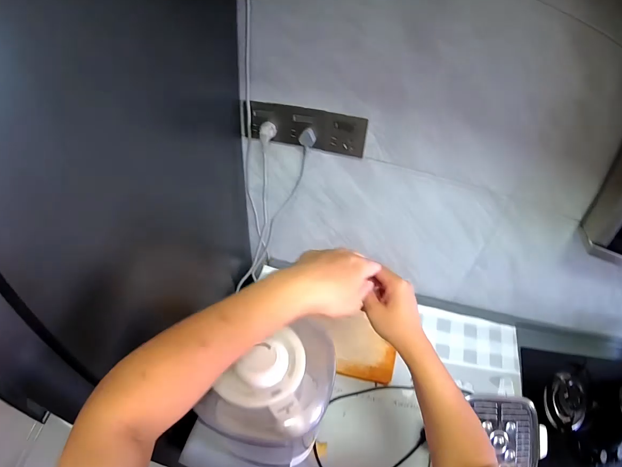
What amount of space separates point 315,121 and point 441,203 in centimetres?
32.0

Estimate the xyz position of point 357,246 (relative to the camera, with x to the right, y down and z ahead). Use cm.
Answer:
(11.8, 3.3, 82.5)

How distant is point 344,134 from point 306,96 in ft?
0.344

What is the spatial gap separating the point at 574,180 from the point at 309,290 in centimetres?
62.3

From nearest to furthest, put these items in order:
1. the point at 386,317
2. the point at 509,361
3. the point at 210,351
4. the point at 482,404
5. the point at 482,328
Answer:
the point at 210,351 < the point at 386,317 < the point at 482,404 < the point at 509,361 < the point at 482,328

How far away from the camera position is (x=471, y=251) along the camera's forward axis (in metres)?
0.736

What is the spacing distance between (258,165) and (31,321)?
0.562m

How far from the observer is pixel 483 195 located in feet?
2.080

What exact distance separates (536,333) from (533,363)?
0.299 ft

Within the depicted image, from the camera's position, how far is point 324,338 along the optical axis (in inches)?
17.08

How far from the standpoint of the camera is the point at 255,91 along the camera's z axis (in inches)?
23.65

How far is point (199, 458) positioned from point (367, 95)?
0.815m

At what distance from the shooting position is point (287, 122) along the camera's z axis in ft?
2.092

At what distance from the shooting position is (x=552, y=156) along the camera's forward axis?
1.674 ft

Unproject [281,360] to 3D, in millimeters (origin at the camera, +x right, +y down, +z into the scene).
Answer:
(-33, 149, 364)

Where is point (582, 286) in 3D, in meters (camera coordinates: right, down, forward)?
(0.782, 0.147, 0.691)

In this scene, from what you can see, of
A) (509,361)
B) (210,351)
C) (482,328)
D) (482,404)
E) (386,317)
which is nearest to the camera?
(210,351)

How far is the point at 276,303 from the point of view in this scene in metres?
0.287

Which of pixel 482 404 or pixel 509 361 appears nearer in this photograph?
pixel 482 404

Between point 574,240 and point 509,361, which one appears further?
point 509,361

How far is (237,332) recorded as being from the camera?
272 millimetres

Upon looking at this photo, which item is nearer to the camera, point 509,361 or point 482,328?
point 509,361

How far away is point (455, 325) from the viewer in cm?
85.2
